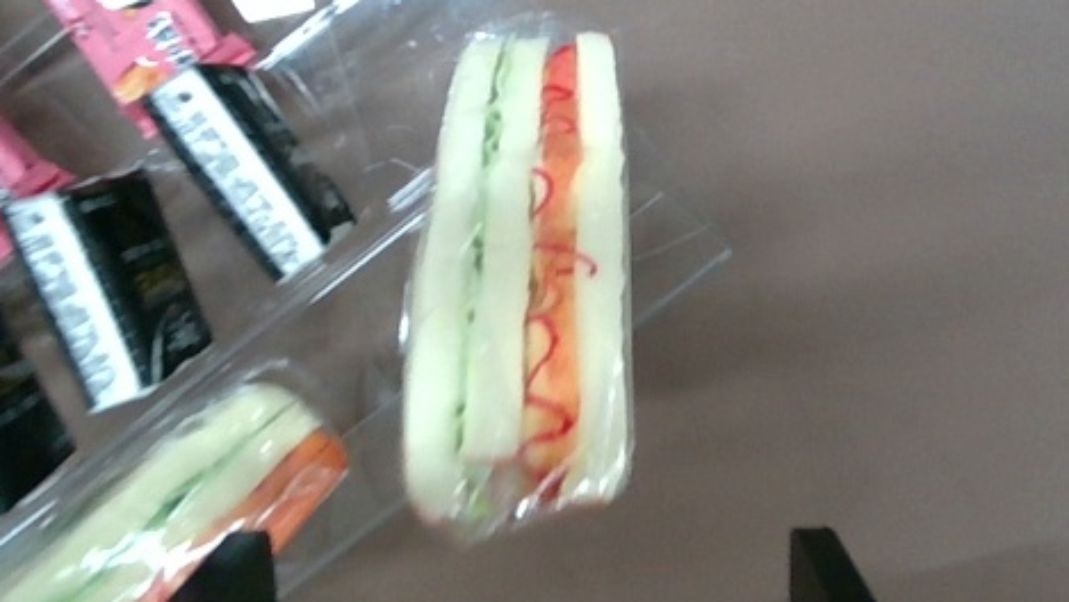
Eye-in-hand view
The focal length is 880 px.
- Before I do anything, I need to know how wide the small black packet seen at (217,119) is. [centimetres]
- 3cm
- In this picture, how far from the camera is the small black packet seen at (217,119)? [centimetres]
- 28cm
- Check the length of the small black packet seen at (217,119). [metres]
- 0.07m
